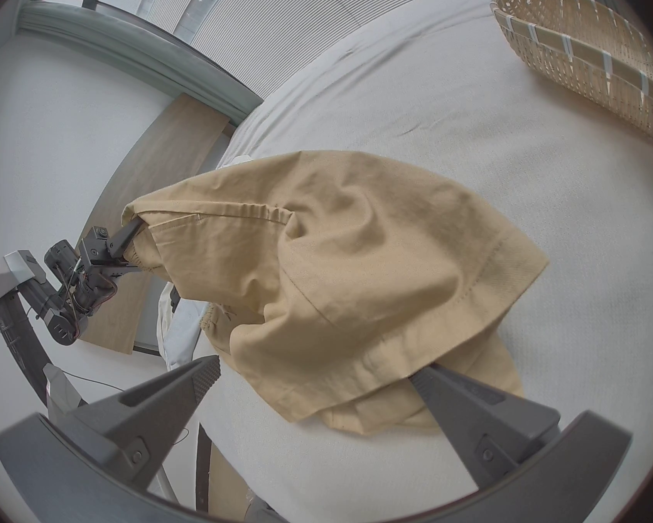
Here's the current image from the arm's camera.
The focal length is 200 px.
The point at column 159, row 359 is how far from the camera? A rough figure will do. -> 70 cm
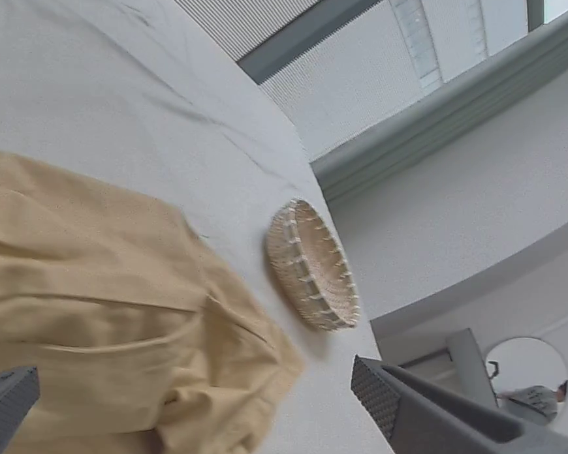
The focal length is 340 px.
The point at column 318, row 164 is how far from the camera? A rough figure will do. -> 195 cm
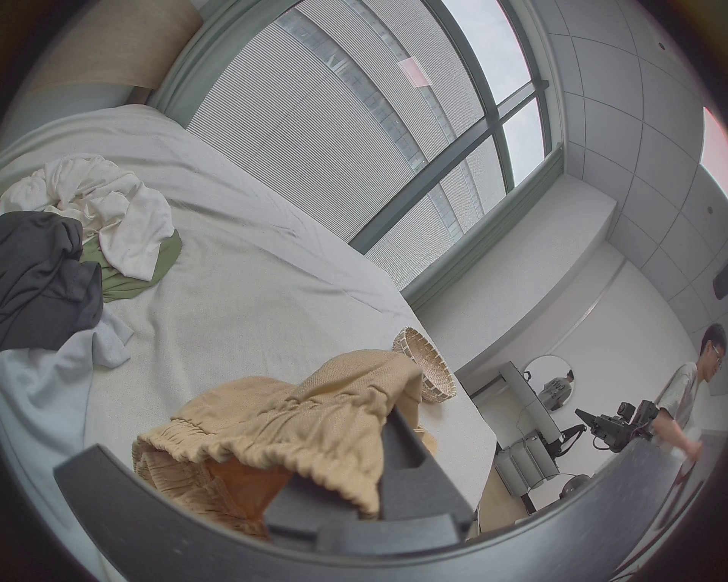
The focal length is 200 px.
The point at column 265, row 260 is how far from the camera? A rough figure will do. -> 44 cm
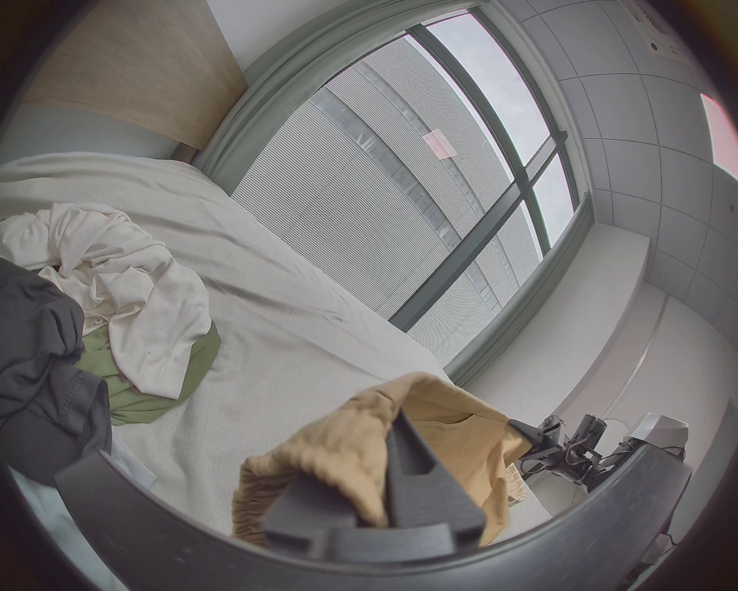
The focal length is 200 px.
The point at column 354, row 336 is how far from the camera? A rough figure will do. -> 64 cm
